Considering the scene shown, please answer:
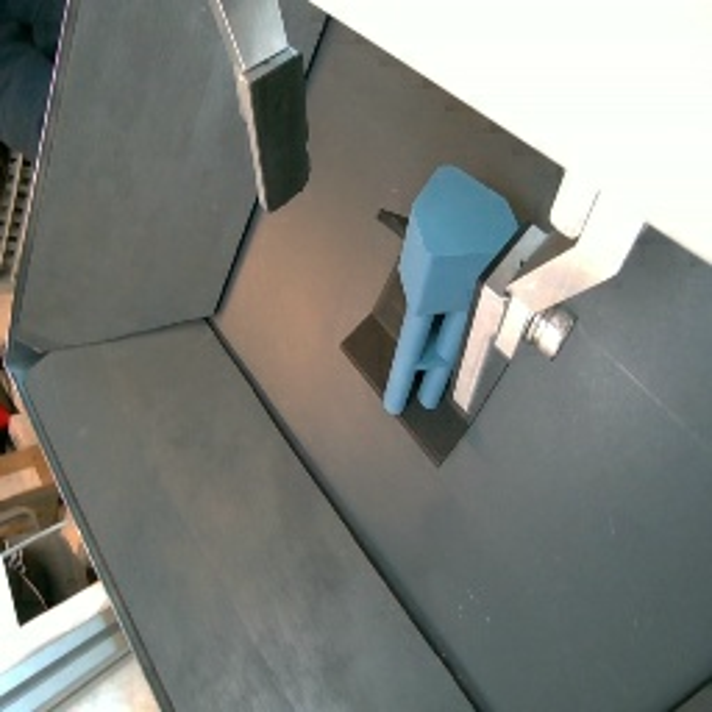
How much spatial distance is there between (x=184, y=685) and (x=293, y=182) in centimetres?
38.3

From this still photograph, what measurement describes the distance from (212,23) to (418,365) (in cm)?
31.5

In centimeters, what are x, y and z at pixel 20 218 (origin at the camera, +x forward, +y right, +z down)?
(127.7, -97.2, -30.7)

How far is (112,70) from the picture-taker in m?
0.42

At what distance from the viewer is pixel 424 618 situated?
41.6 cm

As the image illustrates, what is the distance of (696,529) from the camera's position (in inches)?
11.77

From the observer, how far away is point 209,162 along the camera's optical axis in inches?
18.05

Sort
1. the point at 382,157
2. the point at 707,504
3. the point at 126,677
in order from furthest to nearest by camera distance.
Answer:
the point at 126,677 > the point at 382,157 > the point at 707,504

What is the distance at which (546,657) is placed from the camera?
358 millimetres

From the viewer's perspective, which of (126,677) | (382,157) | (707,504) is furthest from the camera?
(126,677)

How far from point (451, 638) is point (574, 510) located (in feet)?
0.48

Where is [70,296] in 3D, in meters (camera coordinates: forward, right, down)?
(0.503, -0.324, -0.052)

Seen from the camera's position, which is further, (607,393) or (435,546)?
(435,546)

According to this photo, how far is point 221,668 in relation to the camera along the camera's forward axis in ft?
1.31

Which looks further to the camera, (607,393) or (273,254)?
(273,254)

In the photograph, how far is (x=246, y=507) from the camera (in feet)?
1.48

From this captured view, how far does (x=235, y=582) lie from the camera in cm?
42.6

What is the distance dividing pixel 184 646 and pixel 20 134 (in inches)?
24.95

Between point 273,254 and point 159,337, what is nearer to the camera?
point 273,254

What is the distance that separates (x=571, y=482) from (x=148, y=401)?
0.44m

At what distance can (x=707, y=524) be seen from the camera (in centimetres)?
29.6

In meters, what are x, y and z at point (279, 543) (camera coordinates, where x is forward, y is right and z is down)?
(0.438, -0.069, 0.143)

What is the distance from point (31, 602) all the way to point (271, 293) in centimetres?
130.8
